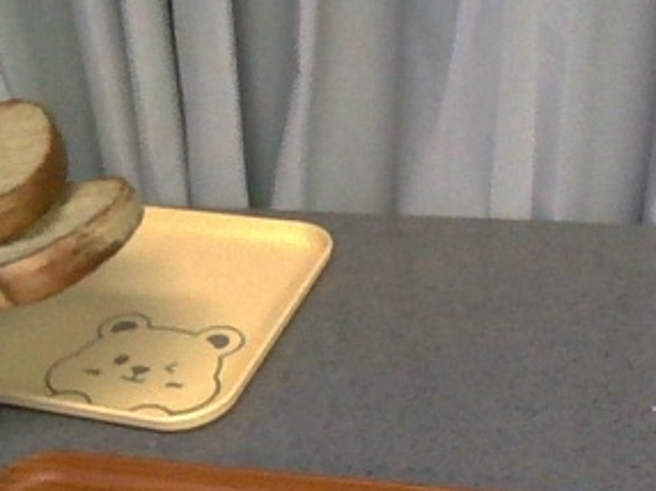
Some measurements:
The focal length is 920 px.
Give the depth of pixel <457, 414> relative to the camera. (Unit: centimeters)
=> About 49 cm.
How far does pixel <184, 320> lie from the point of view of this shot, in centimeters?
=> About 59 cm.
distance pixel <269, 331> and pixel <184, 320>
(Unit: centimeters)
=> About 6 cm.
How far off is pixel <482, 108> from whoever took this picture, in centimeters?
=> About 64 cm.
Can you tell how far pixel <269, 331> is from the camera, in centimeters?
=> About 57 cm.
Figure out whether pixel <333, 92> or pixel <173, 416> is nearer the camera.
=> Pixel <173, 416>.
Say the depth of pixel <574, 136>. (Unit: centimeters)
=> About 65 cm.
